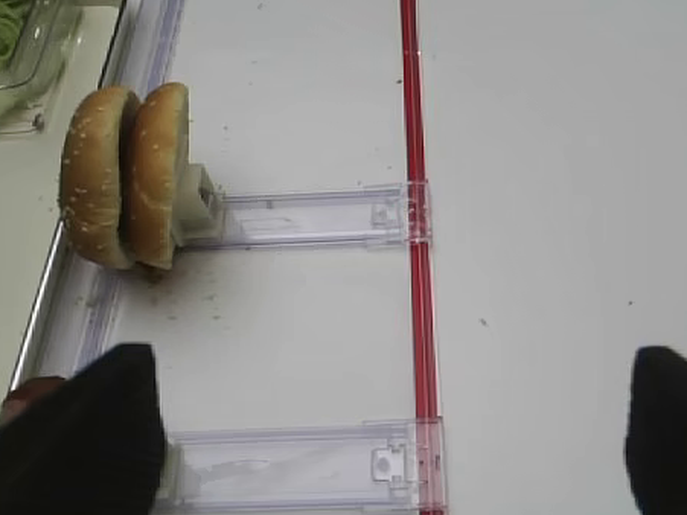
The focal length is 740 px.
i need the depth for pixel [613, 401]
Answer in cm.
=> About 34.2 centimeters.
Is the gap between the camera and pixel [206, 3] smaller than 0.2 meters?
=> No
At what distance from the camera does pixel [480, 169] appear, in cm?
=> Its depth is about 41.8 centimeters.
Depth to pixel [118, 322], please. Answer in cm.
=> I'd say 39.2 centimeters.
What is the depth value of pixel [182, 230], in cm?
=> 39.5 centimeters.
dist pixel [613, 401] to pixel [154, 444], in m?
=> Looks like 0.271 meters.
